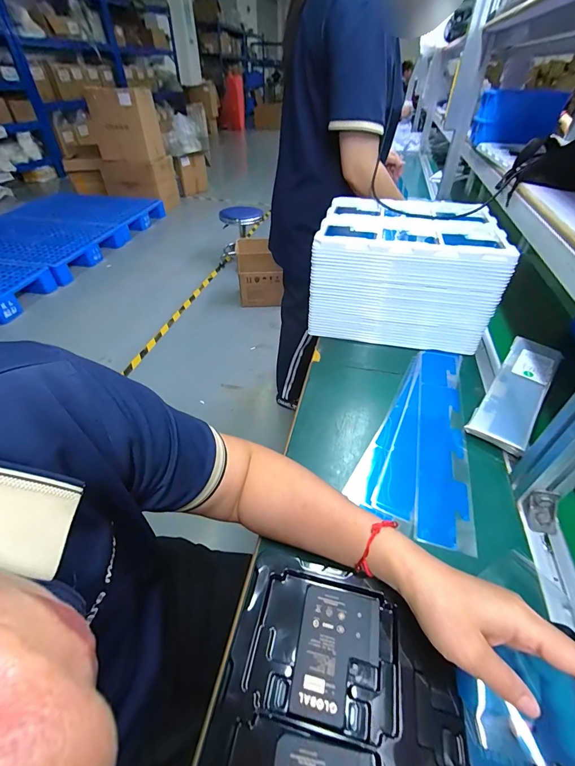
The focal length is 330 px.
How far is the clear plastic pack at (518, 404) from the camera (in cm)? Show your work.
Edges: (541, 344), (492, 444)
Physical size ≈ 18.1 cm
Apparent size = sqrt((541 - 492)^2 + (444 - 344)^2) = 111 px
Depth = focal length * physical size / apparent size = 330 * 18.1 / 111 = 53.8 cm
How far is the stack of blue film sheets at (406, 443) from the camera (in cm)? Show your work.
Edges: (427, 351), (444, 549)
Physical size ≈ 30.9 cm
Apparent size = sqrt((444 - 427)^2 + (549 - 351)^2) = 199 px
Depth = focal length * physical size / apparent size = 330 * 30.9 / 199 = 51.2 cm
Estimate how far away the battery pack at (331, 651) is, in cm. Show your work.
Edges: (348, 590), (326, 726)
Physical size ≈ 11.5 cm
Apparent size = sqrt((348 - 326)^2 + (726 - 590)^2) = 138 px
Depth = focal length * physical size / apparent size = 330 * 11.5 / 138 = 27.5 cm
